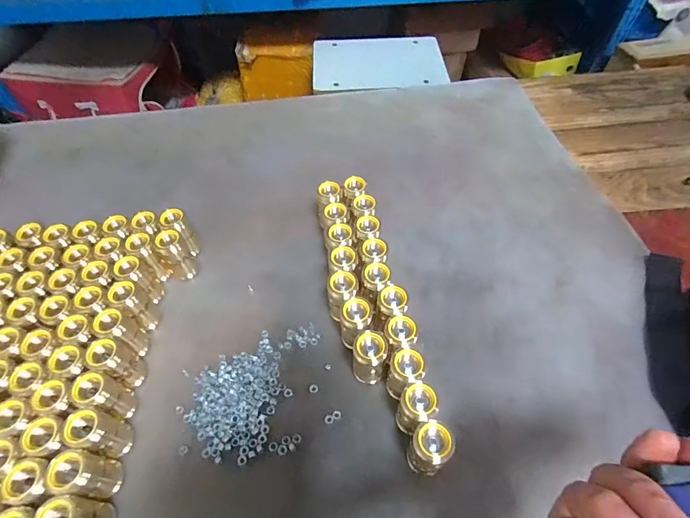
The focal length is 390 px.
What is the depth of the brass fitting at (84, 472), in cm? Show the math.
Endpoints: (46, 471), (123, 477)
True span ≈ 6.5 cm
Span in the image = √((123 - 46)² + (477 - 471)²) = 77 px
Depth = focal length · true span / span in the image = 390 · 6.5 / 77 = 32.9 cm
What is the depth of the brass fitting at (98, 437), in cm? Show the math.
Endpoints: (63, 424), (133, 440)
True span ≈ 6.3 cm
Span in the image = √((133 - 63)² + (440 - 424)²) = 72 px
Depth = focal length · true span / span in the image = 390 · 6.3 / 72 = 34.1 cm
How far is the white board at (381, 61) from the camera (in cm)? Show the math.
Endpoints: (311, 67), (444, 60)
True span ≈ 34.8 cm
Span in the image = √((444 - 311)² + (67 - 60)²) = 133 px
Depth = focal length · true span / span in the image = 390 · 34.8 / 133 = 102.0 cm
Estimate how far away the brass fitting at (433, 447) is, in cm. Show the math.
Endpoints: (430, 419), (430, 476)
True span ≈ 4.7 cm
Span in the image = 476 - 419 = 57 px
Depth = focal length · true span / span in the image = 390 · 4.7 / 57 = 32.2 cm
